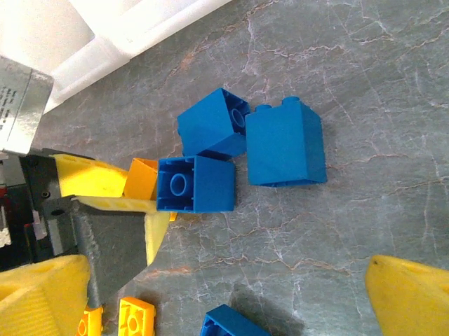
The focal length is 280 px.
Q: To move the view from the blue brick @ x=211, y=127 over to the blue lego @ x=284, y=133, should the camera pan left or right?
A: Right
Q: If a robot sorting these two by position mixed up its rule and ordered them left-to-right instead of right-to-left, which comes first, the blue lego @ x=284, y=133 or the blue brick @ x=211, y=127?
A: The blue brick
